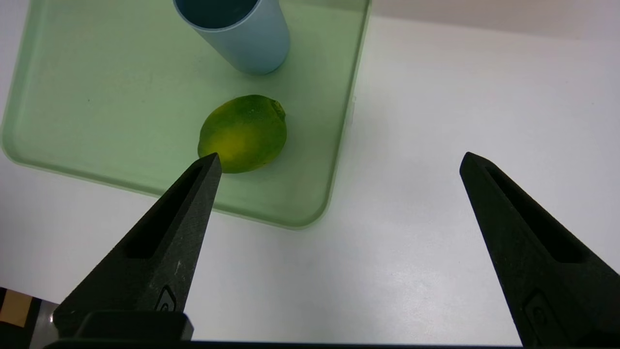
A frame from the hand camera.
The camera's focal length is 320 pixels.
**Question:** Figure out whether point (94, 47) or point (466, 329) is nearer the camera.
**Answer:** Going with point (466, 329).

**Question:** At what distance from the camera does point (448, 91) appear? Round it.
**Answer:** About 12 inches from the camera.

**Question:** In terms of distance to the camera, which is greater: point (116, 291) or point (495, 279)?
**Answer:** Point (495, 279) is the more distant one.

